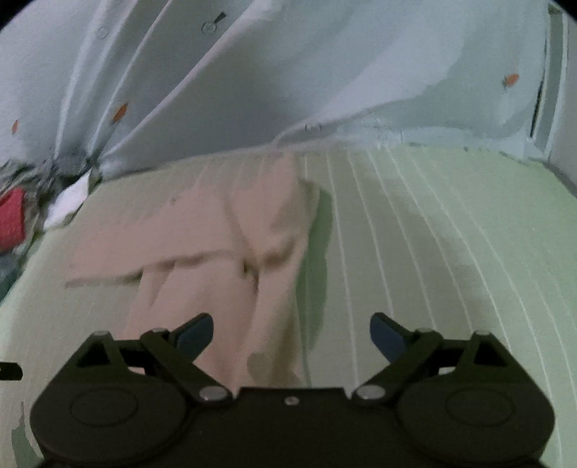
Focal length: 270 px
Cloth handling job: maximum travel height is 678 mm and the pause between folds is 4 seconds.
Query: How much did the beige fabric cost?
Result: I can't tell its price from the photo.
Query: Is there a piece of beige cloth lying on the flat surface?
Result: Yes, a beige cloth is lying there.
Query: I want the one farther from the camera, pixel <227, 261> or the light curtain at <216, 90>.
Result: light curtain at <216, 90>
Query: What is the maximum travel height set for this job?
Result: The maximum travel height is 678 mm.
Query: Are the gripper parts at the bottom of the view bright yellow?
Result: No, they are black.
